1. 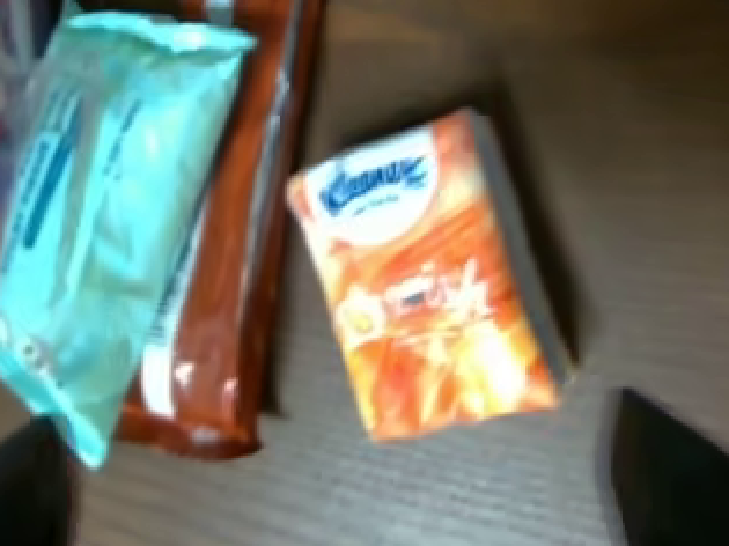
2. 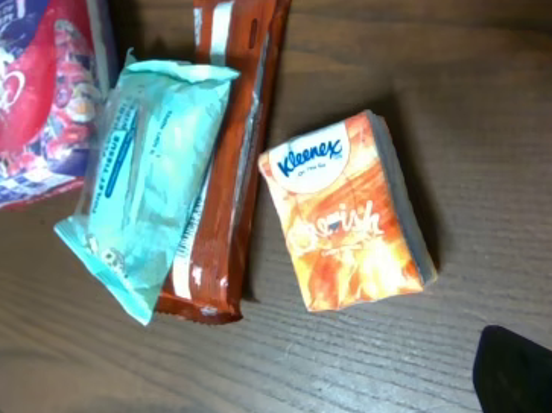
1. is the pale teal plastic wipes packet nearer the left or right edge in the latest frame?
left
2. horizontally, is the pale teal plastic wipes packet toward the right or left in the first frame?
left
